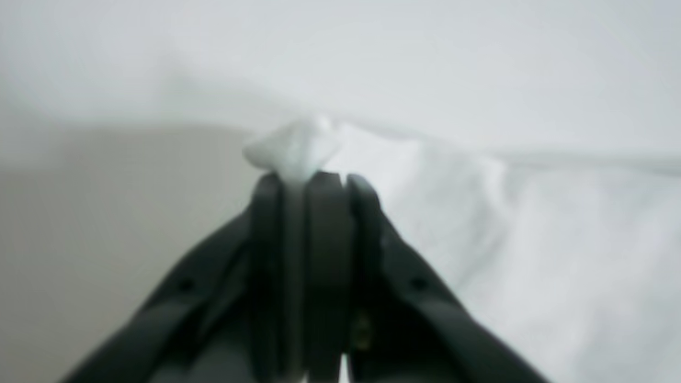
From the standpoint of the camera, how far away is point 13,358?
135 millimetres

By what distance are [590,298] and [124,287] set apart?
0.472ft

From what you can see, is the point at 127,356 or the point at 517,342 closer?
the point at 127,356

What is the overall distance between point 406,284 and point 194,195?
88mm

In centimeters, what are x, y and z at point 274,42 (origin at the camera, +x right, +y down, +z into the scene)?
(-2.2, -4.8, 16.8)

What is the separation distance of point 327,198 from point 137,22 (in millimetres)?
106

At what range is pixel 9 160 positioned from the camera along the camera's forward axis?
0.492 feet

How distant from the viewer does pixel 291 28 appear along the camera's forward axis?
169 millimetres

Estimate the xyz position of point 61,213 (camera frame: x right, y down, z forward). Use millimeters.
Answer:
(-85, 7, 147)

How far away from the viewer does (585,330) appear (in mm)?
157

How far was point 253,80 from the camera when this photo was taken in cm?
16.4

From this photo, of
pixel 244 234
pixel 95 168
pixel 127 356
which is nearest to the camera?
pixel 127 356

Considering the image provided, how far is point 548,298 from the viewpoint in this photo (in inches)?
6.19

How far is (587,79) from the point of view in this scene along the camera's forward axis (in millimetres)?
175

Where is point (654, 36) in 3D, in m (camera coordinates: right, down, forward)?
(0.106, -0.052, 0.181)

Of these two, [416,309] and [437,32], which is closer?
[416,309]

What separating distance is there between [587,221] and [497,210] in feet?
0.095

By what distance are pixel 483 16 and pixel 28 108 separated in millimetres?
152

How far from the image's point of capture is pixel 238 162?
0.156 meters

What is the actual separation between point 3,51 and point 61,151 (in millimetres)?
40

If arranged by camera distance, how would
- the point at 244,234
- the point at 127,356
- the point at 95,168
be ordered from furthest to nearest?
1. the point at 95,168
2. the point at 244,234
3. the point at 127,356

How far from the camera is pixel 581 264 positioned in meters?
0.160
